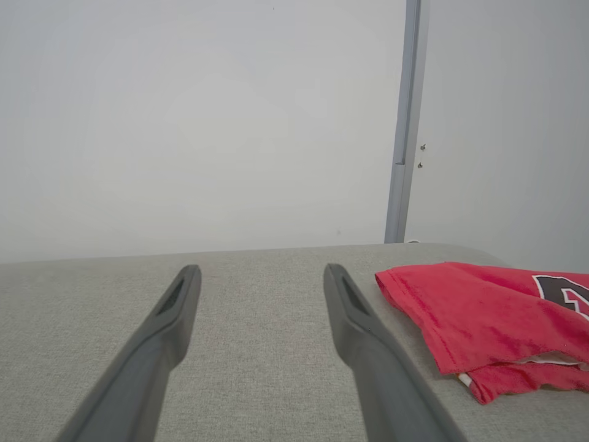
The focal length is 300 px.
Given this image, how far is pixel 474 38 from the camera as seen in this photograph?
61.5 cm

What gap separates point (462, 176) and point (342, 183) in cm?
28.3

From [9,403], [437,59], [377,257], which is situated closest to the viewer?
[9,403]

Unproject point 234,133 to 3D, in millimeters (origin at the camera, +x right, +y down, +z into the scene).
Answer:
(-121, -175, 597)

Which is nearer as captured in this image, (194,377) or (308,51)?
(194,377)

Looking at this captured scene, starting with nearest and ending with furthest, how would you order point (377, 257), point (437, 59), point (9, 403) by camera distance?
point (9, 403) → point (377, 257) → point (437, 59)

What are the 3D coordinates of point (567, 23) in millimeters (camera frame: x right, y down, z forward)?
(534, -388, 628)

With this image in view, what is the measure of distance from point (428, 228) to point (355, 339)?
2.488 ft

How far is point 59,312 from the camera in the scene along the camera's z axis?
0.329 m

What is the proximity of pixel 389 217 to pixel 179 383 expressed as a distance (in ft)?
1.901

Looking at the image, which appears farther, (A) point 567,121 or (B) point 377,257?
(A) point 567,121

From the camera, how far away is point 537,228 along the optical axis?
0.801 meters

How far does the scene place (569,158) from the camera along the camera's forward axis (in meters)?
0.744

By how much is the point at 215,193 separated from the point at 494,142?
24.32 inches

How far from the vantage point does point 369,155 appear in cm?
64.7

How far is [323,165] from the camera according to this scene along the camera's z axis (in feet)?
2.113

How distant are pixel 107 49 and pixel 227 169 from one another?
0.309 metres

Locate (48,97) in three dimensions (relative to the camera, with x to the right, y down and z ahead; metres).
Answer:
(-0.473, -0.241, 0.521)

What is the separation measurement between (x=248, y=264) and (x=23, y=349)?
0.276 meters

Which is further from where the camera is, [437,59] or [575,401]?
[437,59]

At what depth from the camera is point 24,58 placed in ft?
1.604

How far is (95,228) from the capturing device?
63.6 cm

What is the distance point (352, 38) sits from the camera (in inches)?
22.04
